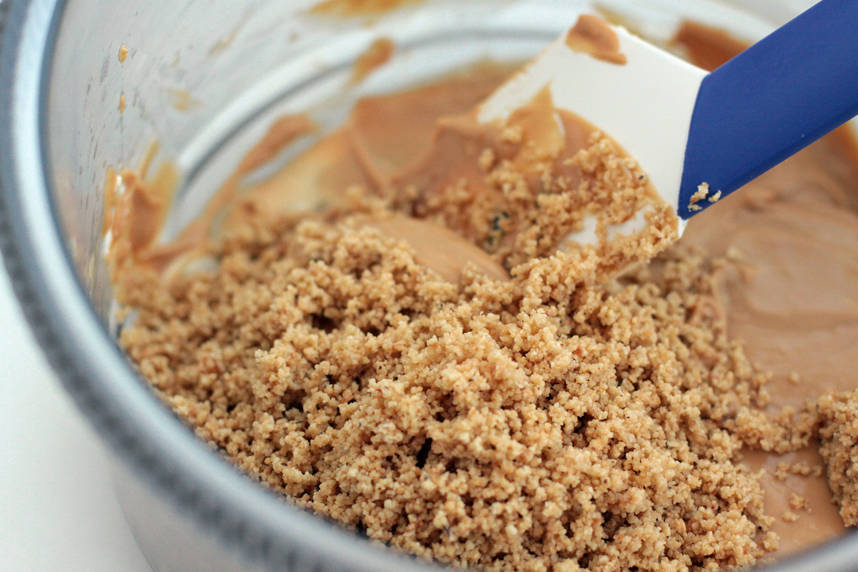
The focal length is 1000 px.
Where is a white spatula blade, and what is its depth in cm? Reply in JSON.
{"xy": [617, 100], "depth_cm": 31.4}
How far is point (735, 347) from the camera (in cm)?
31.2
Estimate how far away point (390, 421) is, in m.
0.266
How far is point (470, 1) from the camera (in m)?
0.378
